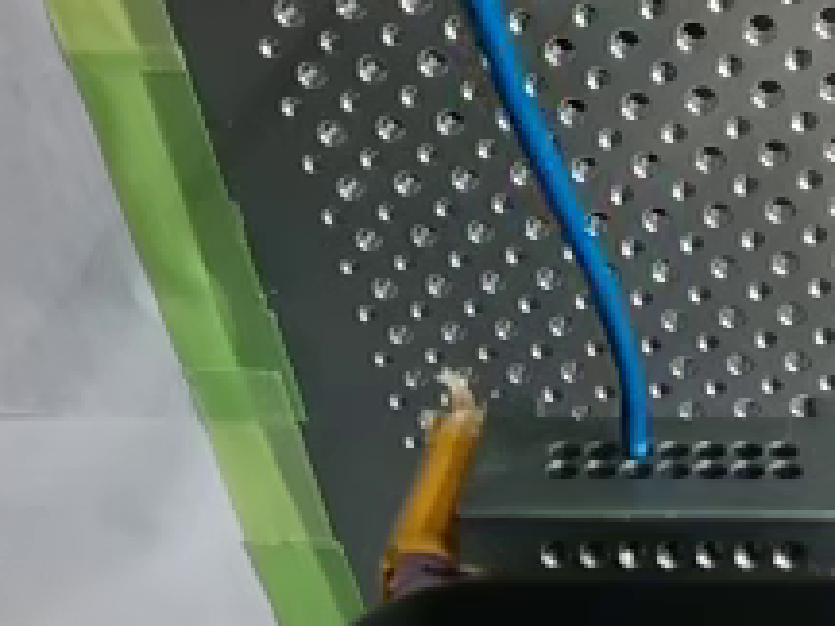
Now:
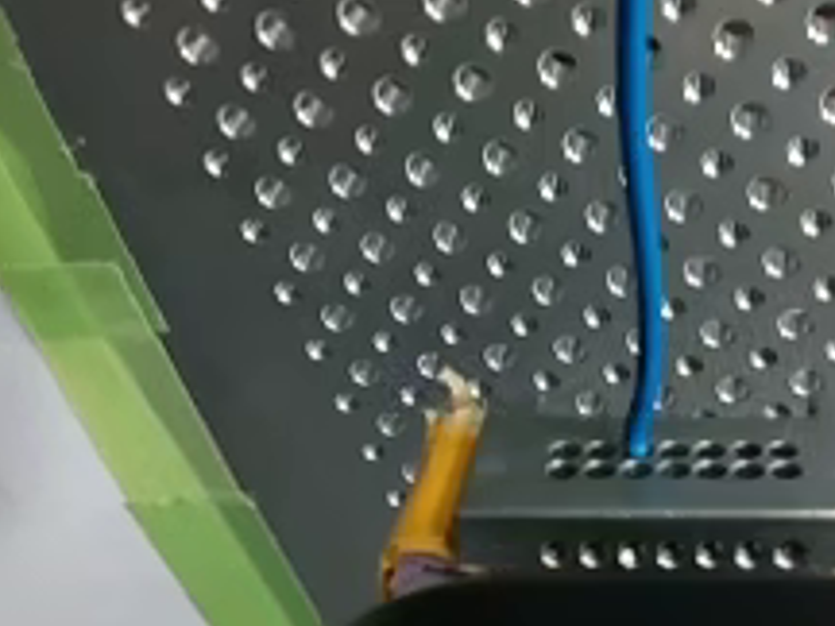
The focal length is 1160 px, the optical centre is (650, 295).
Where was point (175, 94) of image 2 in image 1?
[345, 269]
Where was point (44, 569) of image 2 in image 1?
[164, 589]
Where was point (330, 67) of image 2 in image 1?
[454, 261]
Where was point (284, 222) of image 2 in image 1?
[404, 355]
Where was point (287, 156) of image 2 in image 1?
[415, 313]
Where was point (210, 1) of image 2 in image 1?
[382, 216]
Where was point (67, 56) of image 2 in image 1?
[277, 239]
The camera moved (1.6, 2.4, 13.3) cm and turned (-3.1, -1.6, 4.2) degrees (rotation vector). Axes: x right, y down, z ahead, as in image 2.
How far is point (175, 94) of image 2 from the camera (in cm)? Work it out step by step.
Match in image 1: (345, 269)
Lens distortion: small
Without the rotation = (345, 269) rotated by (3.1, 1.6, -4.2) degrees = (375, 228)
Parallax in x = 375 - 175 = 200 px
Pixels from centre = 375 - 650 = -275 px
Depth = (focal length × move right - pixels from centre × move ahead) / parallax = (1160 × 1.6 - (-275) × 13.3) / 200 = (1856 - (-3657.5)) / 200 = 5513.5 / 200 = 27.6 cm
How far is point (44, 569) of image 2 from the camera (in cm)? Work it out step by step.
Match in image 1: (164, 589)
Lens distortion: small
Without the rotation = (164, 589) rotated by (3.1, 1.6, -4.2) degrees = (227, 553)
Parallax in x = 227 - 44 = 183 px
Pixels from centre = 227 - 650 = -423 px
Depth = (focal length × move right - pixels from centre × move ahead) / parallax = (1160 × 1.6 - (-423) × 13.3) / 183 = (1856 - (-5625.9)) / 183 = 7481.9 / 183 = 40.9 cm
